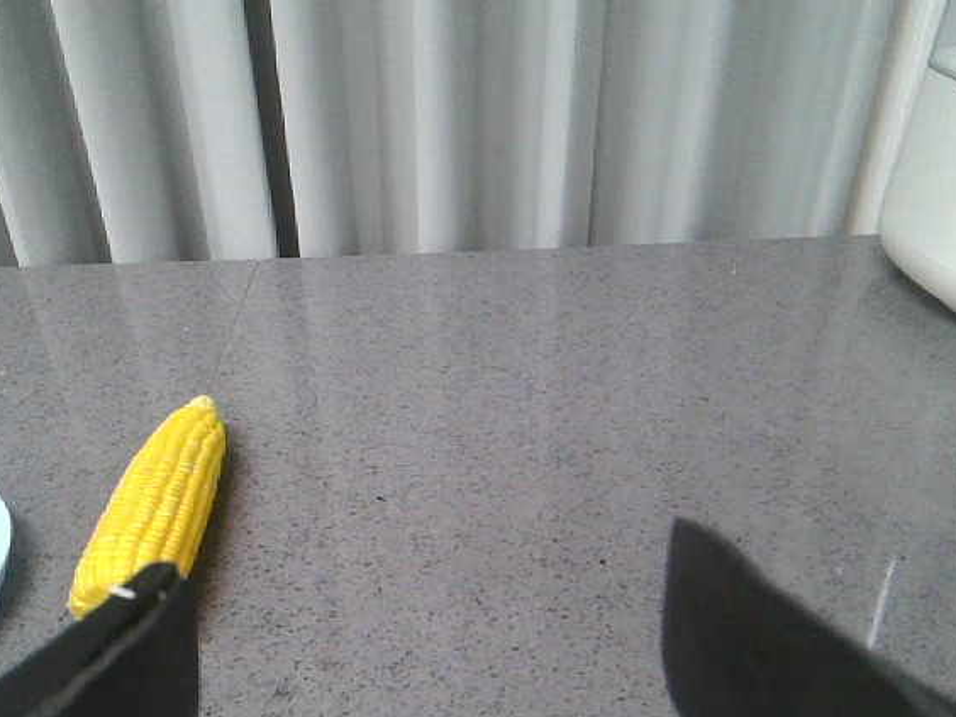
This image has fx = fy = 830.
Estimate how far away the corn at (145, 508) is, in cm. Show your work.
True span ≈ 4.8 cm
Edges: (113, 492), (201, 536)
Span in pixels = √((201 − 113)² + (536 − 492)²) = 98 px
Distance = focal length × true span / span in pixels = 830 × 4.8 / 98 = 40.7 cm
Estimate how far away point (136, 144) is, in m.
0.735
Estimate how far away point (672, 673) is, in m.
0.116
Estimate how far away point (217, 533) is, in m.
0.450
